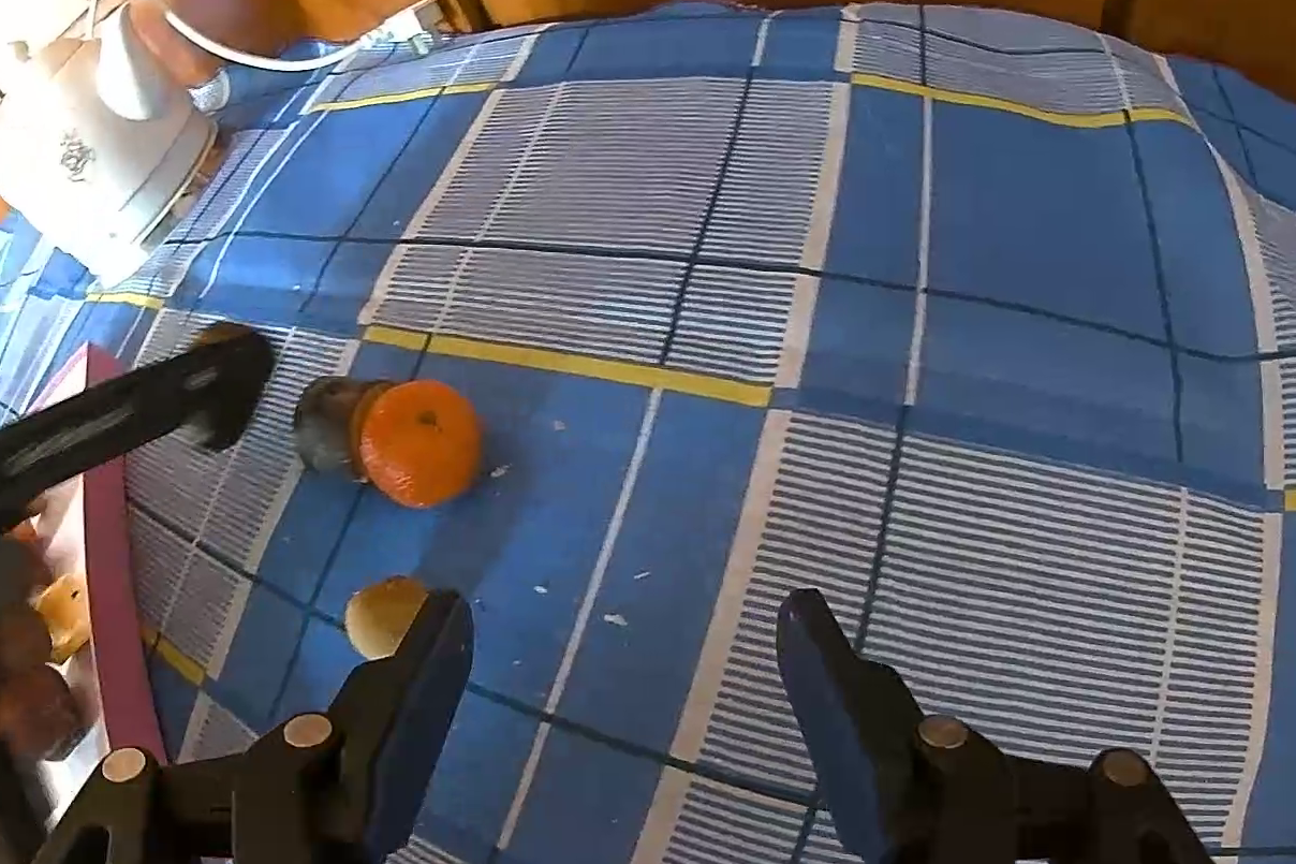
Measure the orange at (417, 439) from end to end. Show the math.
Actual size ~ 3.8 cm
Endpoints: (417, 381), (417, 507)
Size in pixels = 507 - 381 = 126 px
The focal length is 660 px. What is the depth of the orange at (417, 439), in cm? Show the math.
Depth = focal length * actual size / size in pixels = 660 * 3.8 / 126 = 19.9 cm
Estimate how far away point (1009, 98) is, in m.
0.22
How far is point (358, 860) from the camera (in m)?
0.06
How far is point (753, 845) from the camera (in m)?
0.14
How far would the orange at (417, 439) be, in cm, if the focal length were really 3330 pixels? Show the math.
Depth = focal length * actual size / size in pixels = 3330 * 3.8 / 126 = 100.4 cm
